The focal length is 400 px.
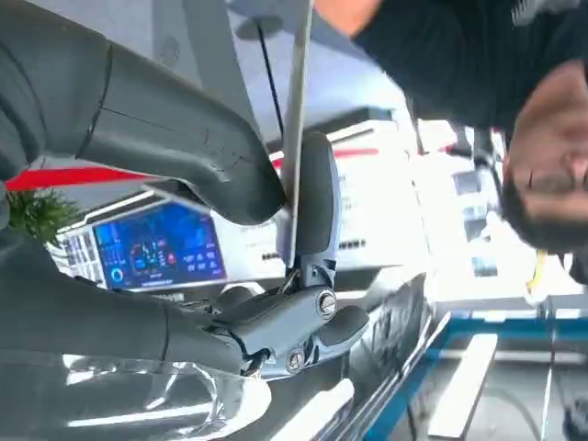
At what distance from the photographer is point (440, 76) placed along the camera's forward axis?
0.689m

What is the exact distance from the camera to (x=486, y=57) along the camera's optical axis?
68.7cm

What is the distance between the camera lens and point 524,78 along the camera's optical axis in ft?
2.293

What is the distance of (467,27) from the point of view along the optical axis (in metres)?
0.674

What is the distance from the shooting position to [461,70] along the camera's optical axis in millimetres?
692

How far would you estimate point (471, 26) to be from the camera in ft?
2.206

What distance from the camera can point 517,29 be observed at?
0.677m

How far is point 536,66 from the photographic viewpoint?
2.274 ft

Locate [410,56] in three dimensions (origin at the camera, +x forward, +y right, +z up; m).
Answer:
(0.662, 0.192, 0.272)

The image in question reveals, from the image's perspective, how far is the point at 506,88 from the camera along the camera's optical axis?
2.319 feet
